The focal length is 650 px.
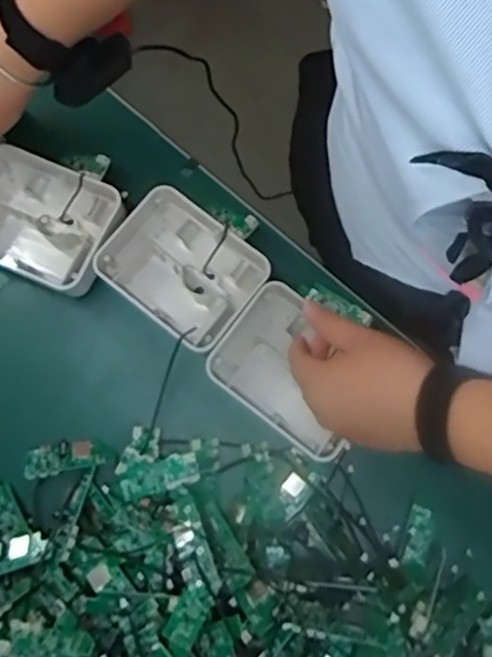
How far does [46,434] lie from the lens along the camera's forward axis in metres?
0.560

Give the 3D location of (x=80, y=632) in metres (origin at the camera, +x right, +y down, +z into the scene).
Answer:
(-0.117, 0.211, 0.514)

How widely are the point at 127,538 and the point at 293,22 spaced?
1.108 metres

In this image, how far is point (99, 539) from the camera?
54.3 cm

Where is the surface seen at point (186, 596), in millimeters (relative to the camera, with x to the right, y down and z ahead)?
(-41, 185, 504)

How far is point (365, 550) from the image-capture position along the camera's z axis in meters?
0.548

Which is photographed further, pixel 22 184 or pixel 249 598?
pixel 22 184

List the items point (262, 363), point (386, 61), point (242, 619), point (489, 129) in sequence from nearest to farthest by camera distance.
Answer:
point (489, 129) < point (386, 61) < point (242, 619) < point (262, 363)

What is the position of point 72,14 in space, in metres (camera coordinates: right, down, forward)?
(-0.121, -0.219, 0.426)

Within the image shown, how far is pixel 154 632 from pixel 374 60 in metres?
0.420

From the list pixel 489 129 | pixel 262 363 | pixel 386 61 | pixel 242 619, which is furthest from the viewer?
pixel 262 363

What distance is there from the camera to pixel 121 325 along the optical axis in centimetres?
58.2

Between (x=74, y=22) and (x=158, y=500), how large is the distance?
14.31 inches

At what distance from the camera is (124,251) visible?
580 mm

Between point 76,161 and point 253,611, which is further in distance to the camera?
point 76,161

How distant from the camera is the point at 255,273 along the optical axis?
560 millimetres

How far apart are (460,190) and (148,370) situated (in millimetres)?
385

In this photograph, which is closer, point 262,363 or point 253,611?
point 253,611

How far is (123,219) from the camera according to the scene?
1.814ft

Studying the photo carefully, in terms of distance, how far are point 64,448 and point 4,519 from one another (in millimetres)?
66

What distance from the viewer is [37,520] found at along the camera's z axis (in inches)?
21.65

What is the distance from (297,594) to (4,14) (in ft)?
1.570

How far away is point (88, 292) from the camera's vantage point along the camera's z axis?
1.917ft
